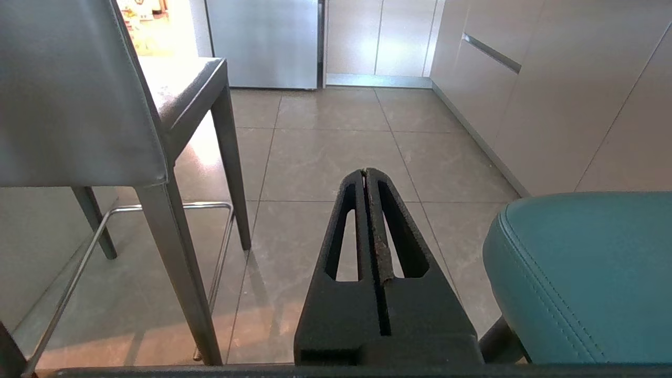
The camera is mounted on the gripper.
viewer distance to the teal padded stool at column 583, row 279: 24 centimeters
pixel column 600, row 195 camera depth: 31 centimeters
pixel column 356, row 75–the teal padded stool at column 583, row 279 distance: 219 centimeters
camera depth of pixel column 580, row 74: 98 centimeters
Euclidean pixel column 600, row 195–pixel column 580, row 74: 89 centimeters
